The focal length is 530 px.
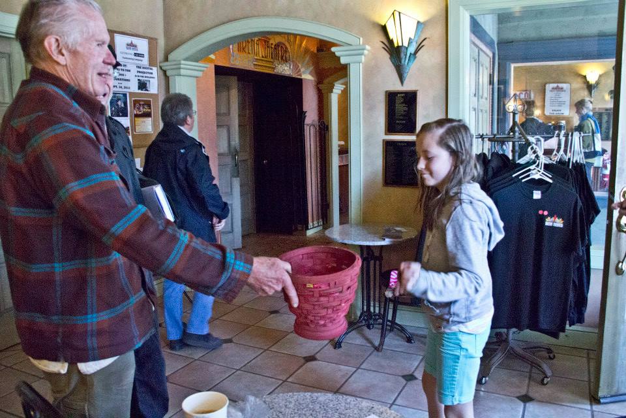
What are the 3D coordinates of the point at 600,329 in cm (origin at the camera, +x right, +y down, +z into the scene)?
(148, 62, 275)

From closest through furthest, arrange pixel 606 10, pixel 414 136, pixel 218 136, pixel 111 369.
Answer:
pixel 111 369, pixel 414 136, pixel 606 10, pixel 218 136

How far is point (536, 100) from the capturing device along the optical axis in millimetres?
5117

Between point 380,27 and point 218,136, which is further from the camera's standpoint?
point 218,136

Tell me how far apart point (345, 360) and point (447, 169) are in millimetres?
1944

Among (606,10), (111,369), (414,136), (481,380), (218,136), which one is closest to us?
(111,369)

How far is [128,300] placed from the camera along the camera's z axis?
4.42ft

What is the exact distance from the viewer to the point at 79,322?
1.28 m

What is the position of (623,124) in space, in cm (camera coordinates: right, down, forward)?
(150, -41, 257)

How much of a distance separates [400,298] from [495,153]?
129cm

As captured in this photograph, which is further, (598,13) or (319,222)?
(319,222)

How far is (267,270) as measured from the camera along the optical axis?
1.33m

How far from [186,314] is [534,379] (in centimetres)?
268

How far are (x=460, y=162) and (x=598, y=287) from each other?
89.3 inches

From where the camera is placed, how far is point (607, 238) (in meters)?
2.69

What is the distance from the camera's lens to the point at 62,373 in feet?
4.47

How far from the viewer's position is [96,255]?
128cm

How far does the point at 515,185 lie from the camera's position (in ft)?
10.1

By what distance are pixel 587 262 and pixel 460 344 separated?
1.72m

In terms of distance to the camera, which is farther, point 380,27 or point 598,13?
point 598,13

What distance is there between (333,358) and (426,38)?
2.27 m

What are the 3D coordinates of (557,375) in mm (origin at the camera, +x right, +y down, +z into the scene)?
(1474, 1003, 3203)

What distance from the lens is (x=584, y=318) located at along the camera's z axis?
3.32m
